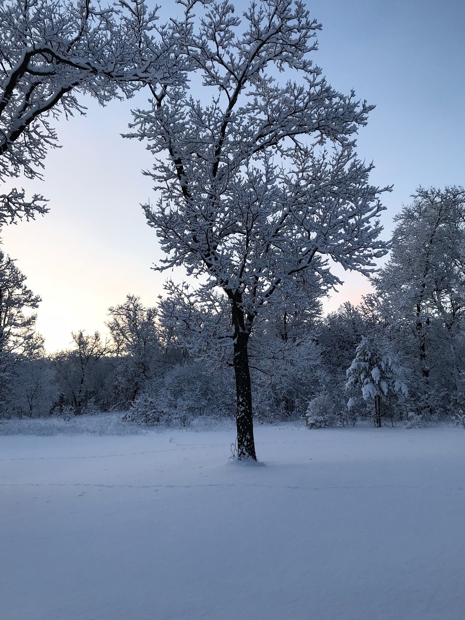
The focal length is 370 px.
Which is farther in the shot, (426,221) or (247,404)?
(426,221)

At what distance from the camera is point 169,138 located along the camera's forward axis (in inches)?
357

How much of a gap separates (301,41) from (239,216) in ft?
15.2

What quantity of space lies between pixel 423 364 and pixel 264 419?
10.1 meters

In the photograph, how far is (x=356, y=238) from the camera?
8.50 m

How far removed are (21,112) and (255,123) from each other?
554 centimetres

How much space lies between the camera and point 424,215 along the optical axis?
20.8m

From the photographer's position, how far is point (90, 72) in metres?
6.68

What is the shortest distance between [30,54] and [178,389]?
27.0 meters

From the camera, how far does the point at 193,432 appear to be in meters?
17.7

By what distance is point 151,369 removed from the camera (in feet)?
113

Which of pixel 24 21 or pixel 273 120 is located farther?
pixel 273 120

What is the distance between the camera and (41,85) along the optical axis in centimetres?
789

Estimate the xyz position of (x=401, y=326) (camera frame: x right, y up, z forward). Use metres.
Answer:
(9.66, -0.95, 21.04)

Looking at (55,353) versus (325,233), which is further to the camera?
(55,353)

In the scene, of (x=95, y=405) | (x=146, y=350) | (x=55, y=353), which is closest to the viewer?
(x=146, y=350)

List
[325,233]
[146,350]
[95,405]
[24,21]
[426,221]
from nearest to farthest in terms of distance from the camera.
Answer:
[24,21] < [325,233] < [426,221] < [146,350] < [95,405]

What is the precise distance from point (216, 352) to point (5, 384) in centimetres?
2213

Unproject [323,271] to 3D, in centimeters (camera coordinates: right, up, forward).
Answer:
(216, 92, 878)

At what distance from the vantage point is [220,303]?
938 centimetres

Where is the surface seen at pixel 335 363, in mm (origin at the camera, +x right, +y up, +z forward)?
(9284, -4875, 33294)

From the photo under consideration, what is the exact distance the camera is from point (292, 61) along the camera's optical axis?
945 centimetres

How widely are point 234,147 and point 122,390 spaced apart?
31293 mm
